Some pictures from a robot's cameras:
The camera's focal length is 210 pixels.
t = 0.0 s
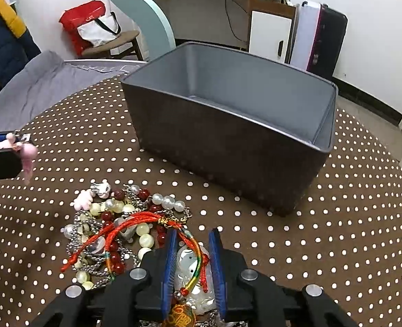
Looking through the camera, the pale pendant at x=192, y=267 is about 10.5 cm away.
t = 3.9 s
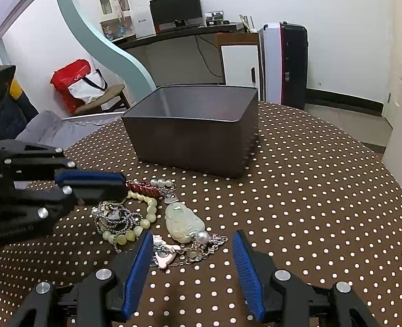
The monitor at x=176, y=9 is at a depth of 164.2 cm.
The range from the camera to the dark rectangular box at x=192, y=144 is 21.5 cm.
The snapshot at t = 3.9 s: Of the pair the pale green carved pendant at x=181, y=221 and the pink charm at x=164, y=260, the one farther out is the pale green carved pendant.
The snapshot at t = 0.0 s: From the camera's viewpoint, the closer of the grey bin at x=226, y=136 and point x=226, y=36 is the grey bin at x=226, y=136.
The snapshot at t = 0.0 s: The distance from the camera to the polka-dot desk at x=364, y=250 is 11.9 cm.
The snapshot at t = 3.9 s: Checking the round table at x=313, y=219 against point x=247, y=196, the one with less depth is the round table at x=313, y=219.
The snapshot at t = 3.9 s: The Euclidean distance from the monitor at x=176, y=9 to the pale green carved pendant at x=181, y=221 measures 213.0 cm.
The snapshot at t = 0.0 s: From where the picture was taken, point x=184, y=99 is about 11.5 cm away.
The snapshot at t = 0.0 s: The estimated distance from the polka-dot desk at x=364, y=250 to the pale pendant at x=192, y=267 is 13.4 cm.
